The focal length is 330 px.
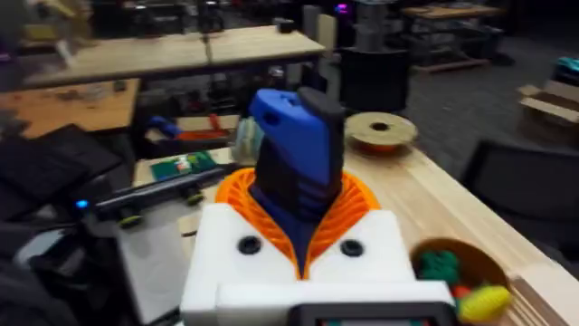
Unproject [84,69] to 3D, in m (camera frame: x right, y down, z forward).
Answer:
(-1.290, -0.550, 2.040)

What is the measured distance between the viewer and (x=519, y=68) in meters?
4.16

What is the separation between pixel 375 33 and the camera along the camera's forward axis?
3.67 m

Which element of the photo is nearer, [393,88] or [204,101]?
[393,88]

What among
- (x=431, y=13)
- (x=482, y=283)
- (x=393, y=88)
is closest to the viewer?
(x=482, y=283)

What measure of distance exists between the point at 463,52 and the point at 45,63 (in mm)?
4390

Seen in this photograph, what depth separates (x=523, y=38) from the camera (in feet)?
17.38

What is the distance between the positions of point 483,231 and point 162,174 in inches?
30.27

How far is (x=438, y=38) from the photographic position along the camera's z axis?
4.36 meters

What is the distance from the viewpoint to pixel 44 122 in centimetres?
151.5

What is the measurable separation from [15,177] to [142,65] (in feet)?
4.57

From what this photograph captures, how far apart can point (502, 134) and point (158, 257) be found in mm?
2987

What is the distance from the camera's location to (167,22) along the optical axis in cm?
275.8

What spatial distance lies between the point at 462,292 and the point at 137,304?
1.408 ft

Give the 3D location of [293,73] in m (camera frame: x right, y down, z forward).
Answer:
(0.001, -0.885, 3.466)

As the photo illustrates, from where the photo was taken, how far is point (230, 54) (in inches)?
84.92

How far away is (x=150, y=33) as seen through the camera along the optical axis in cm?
279.7

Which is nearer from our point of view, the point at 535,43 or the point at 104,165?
the point at 104,165

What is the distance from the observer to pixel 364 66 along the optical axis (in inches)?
73.09

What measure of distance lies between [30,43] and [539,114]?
12.322ft

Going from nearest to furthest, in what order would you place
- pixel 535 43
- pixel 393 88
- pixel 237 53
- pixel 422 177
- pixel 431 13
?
pixel 422 177, pixel 393 88, pixel 237 53, pixel 431 13, pixel 535 43

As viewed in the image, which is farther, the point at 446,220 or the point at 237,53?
the point at 237,53

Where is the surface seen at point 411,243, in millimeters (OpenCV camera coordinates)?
(235, 170, 660)
